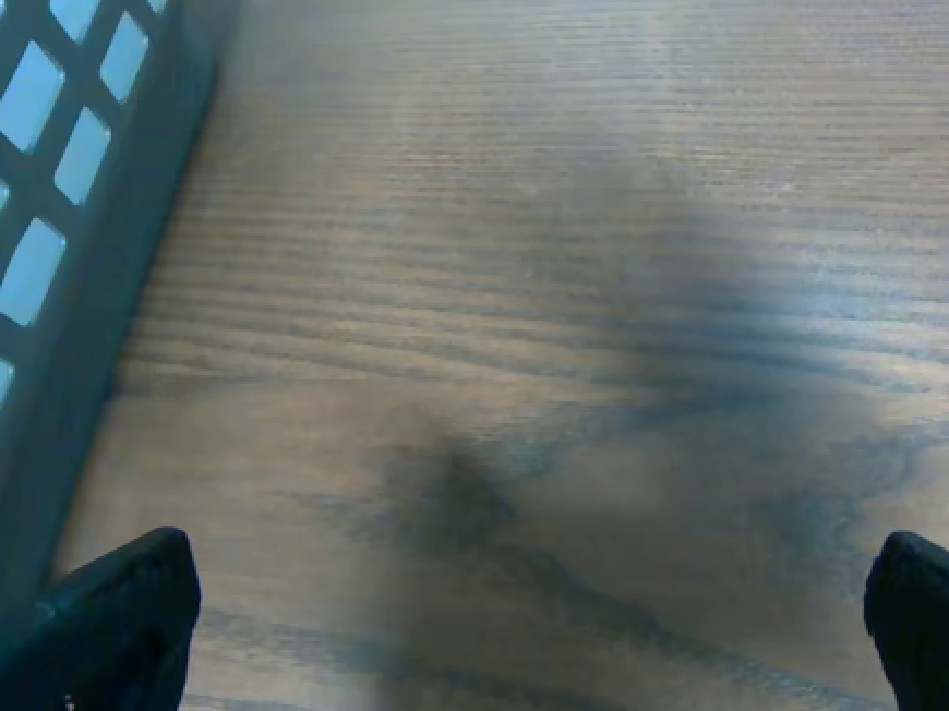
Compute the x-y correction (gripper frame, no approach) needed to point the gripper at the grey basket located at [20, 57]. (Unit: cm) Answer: 11.7cm to the left and 5.5cm up
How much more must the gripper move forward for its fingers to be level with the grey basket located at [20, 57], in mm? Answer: ~102mm
